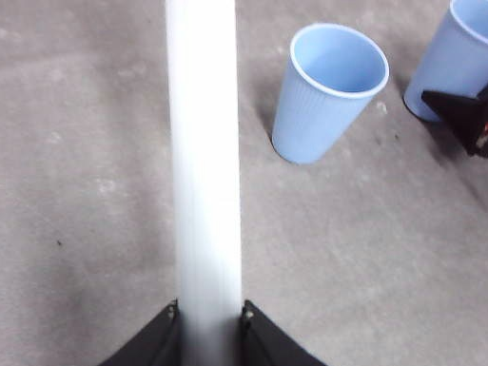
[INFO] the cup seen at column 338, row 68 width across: 7.3 centimetres
